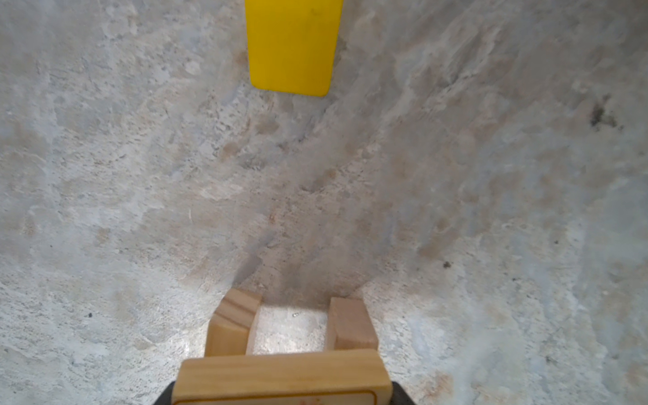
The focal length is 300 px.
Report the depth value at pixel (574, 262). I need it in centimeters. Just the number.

13.2

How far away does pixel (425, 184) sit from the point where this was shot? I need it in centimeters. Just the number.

12.5

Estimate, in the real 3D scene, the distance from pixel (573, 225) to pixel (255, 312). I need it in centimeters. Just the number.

12.5

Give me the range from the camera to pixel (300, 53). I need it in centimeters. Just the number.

10.5

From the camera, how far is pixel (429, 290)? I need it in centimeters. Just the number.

13.0

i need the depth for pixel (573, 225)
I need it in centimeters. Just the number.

13.0

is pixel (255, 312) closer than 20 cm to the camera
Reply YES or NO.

YES

